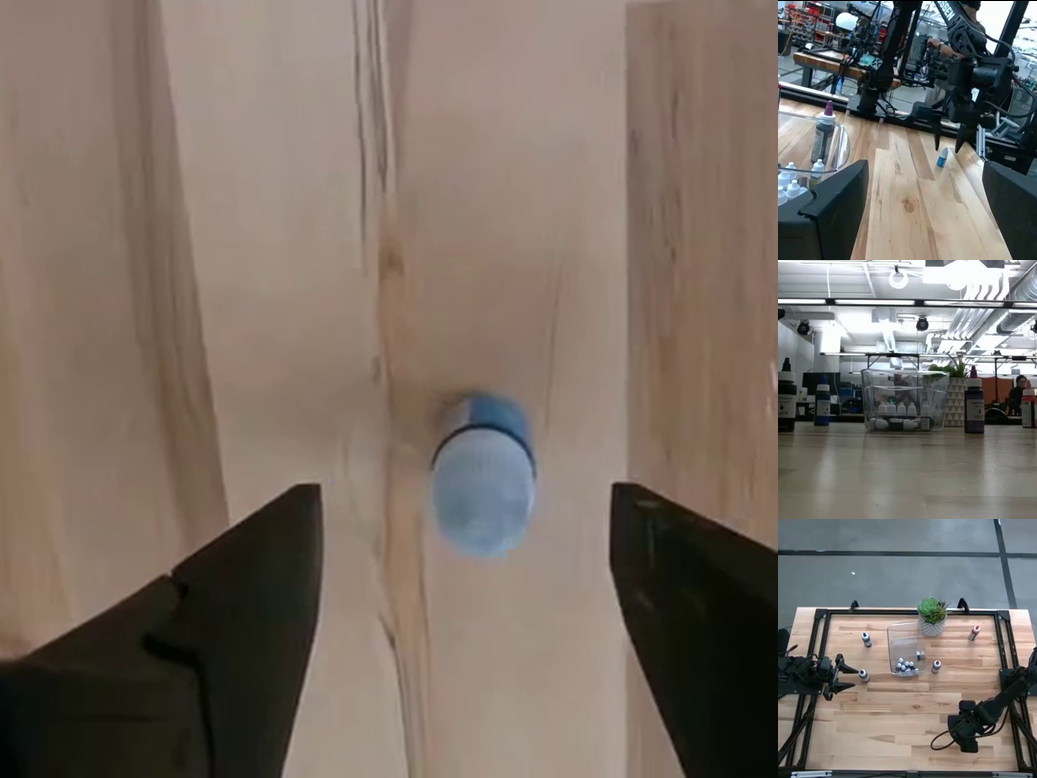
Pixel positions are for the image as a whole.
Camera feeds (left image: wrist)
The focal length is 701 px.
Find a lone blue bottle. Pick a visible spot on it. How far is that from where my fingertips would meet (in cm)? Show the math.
Where the fingertips would meet: at (475, 510), depth ≈ 10.9 cm
Lone blue bottle: at (481, 470), depth ≈ 11.4 cm
Forward = object depth - fingertip depth = 11.4 - 10.9 = 0.5 cm
Right of the fingertips ≈ 0.1 cm
Down from the fingertips ≈ -0.6 cm
Distance = √(forward² + right² + down²) = √(0.5² + 0.1² + (-0.6)²) = 0.8 cm
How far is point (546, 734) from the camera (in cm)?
15.7
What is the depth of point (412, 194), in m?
0.135
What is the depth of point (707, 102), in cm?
12.6
